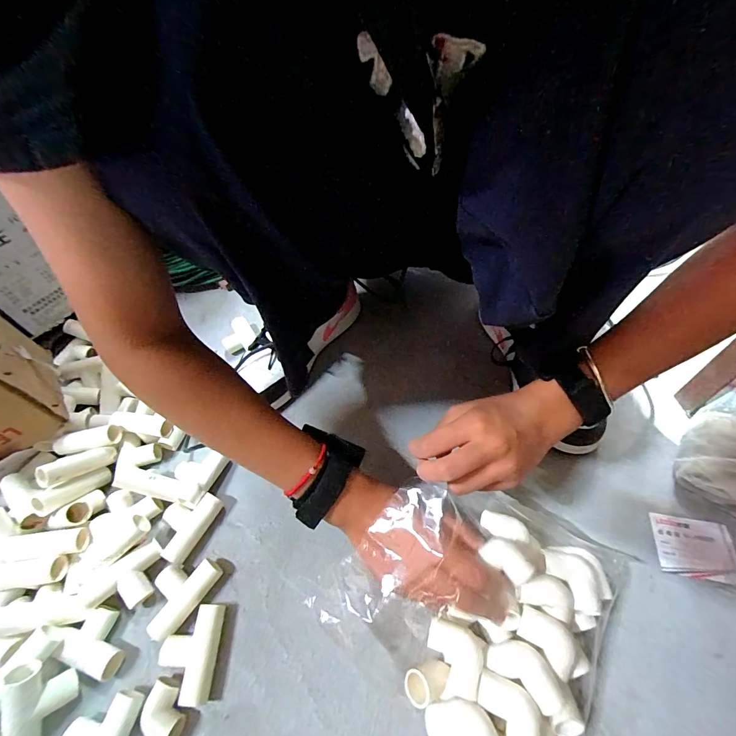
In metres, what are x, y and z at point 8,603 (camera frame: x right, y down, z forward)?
(-0.352, 0.230, 0.355)

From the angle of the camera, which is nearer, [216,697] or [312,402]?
[216,697]

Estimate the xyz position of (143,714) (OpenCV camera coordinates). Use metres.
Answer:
(-0.188, 0.290, 0.303)

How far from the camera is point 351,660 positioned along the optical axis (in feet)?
1.078

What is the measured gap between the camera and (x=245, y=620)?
355 mm

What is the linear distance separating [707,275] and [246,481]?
466mm

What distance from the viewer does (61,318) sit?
589mm

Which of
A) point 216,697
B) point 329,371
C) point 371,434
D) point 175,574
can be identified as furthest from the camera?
point 329,371

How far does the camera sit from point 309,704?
0.315 m

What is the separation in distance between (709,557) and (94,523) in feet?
2.040

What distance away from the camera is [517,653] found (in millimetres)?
292

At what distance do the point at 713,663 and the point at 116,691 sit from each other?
1.710ft

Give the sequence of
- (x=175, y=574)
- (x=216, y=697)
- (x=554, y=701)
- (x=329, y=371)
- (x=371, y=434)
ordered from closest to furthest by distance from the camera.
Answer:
(x=554, y=701) → (x=216, y=697) → (x=175, y=574) → (x=371, y=434) → (x=329, y=371)

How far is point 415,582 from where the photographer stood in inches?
11.09

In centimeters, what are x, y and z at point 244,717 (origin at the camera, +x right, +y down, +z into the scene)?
(-10.7, 30.3, 31.4)

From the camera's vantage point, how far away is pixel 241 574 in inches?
14.85

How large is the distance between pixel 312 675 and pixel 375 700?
5.8cm

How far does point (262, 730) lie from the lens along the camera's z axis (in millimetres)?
308

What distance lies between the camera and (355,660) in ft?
1.077

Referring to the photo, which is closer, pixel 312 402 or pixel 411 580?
pixel 411 580

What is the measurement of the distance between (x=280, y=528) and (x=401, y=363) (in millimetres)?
274

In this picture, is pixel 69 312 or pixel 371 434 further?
pixel 69 312

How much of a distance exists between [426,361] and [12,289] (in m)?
0.613
